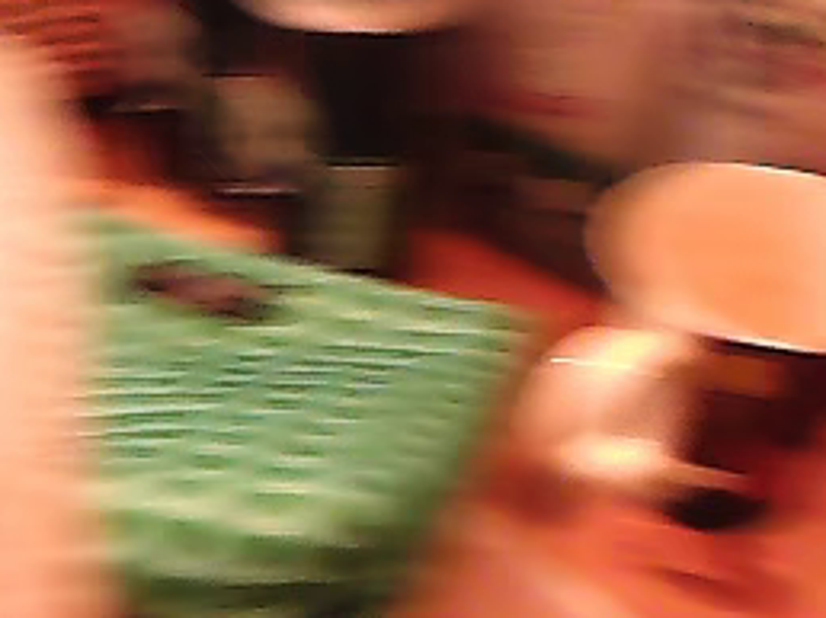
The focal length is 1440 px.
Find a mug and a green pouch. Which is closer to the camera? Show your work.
Mug: pixel (757, 280), depth ≈ 43.0 cm
Green pouch: pixel (280, 449), depth ≈ 38.3 cm
Depths: 38.3 < 43.0
Closer to the camera: green pouch
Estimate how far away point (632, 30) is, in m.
0.459
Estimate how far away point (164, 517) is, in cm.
36.2
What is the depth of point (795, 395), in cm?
38.6
